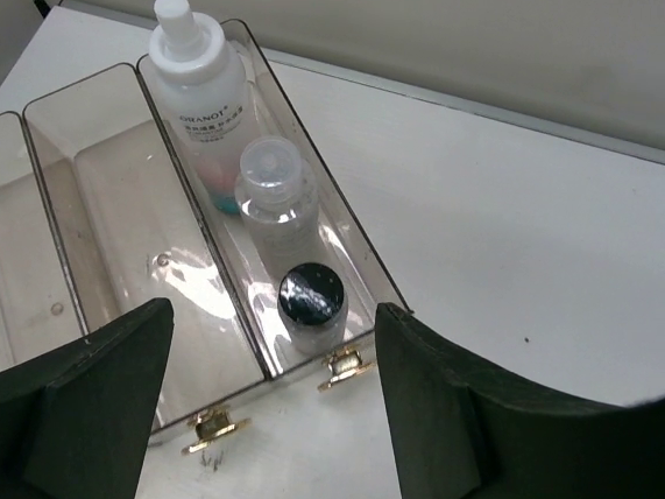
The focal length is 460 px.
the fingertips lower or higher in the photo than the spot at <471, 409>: higher
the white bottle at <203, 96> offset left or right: 3.3 centimeters to the left
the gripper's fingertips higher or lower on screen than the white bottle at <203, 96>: lower
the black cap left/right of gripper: right
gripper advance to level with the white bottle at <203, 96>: 10.2 centimeters
